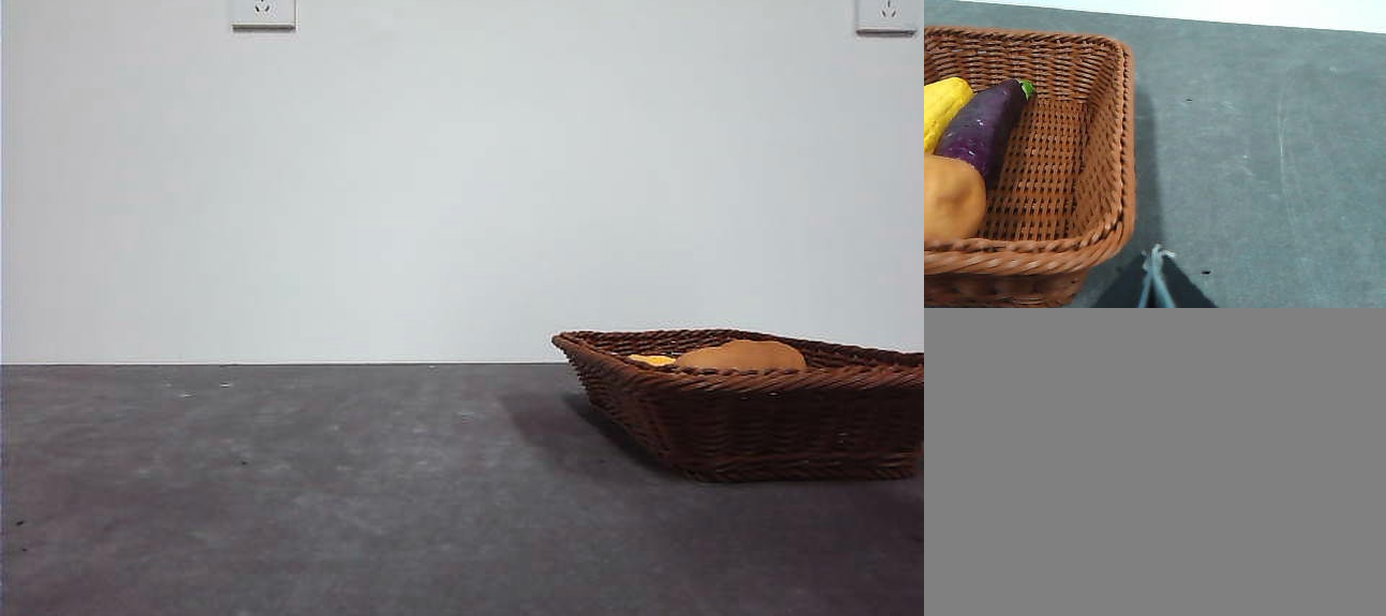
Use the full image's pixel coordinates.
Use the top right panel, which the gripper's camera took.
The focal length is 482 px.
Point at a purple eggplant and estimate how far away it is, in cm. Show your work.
Position in the image: (986, 127)
Edge pixels: (960, 110), (1008, 137)
Apparent size = √((1008 − 960)² + (137 − 110)²) = 55 px
Actual size ≈ 3.5 cm
Distance = focal length × actual size / apparent size = 482 × 3.5 / 55 = 30.7 cm
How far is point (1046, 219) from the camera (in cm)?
30.8
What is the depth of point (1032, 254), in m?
0.206
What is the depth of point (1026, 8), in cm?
68.6
